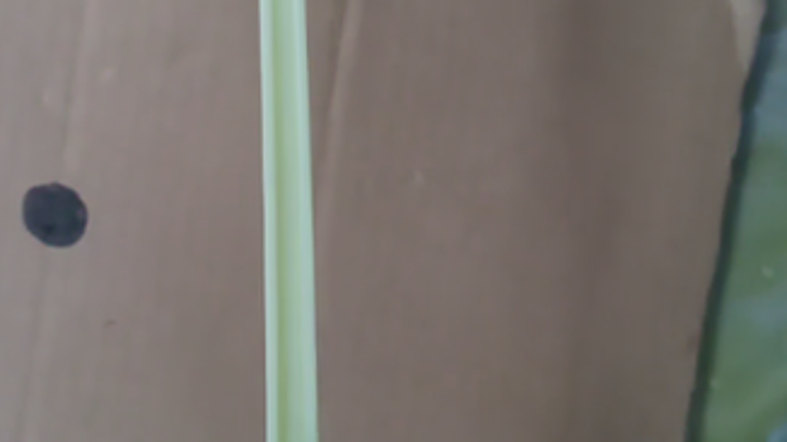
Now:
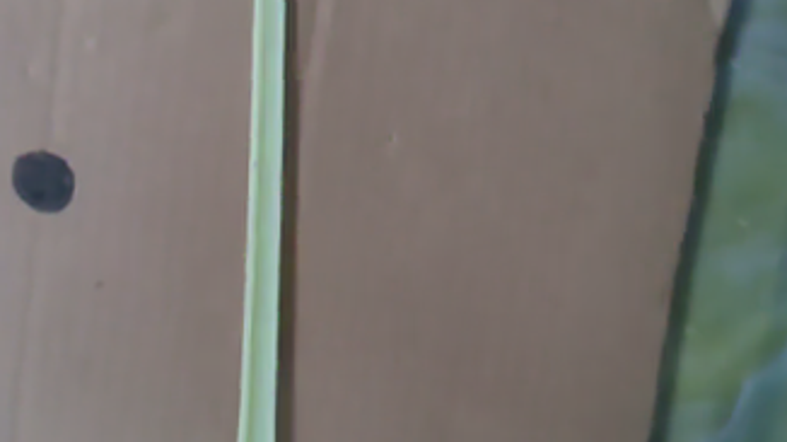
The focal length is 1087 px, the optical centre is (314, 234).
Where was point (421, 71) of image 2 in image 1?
[445, 109]
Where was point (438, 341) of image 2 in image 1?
[458, 388]
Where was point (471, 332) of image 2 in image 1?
[493, 378]
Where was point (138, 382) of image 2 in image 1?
[146, 428]
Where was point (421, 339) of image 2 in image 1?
[441, 385]
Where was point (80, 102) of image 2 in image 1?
[95, 134]
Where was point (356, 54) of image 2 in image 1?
[379, 90]
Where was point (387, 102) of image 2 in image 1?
[410, 140]
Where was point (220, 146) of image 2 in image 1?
[238, 181]
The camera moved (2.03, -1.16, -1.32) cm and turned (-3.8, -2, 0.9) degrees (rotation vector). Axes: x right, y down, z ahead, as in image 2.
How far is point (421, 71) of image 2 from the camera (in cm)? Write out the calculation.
Same point in image 1: (445, 109)
Lens distortion: small
With the camera's turn undone = (445, 109) rotated by (3.8, 2, -0.9) degrees = (483, 32)
Shift in x = 483 − 421 = 62 px
Pixels from centre = 483 − 314 = 169 px
Depth = (focal length × move right − pixels from centre × move ahead) / shift = (1087 × 2.03 − 169 × (-1.32)) / 62 = (2206.61 − (-223.08)) / 62 = 2429.69 / 62 = 39.2 cm
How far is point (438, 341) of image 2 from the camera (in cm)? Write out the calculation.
Same point in image 1: (458, 388)
Lens distortion: small
With the camera's turn undone = (458, 388) rotated by (3.8, 2, -0.9) degrees = (497, 313)
Shift in x = 497 − 438 = 59 px
Pixels from centre = 497 − 314 = 183 px
Depth = (focal length × move right − pixels from centre × move ahead) / shift = (1087 × 2.03 − 183 × (-1.32)) / 59 = (2206.61 − (-241.56)) / 59 = 2448.17 / 59 = 41.5 cm
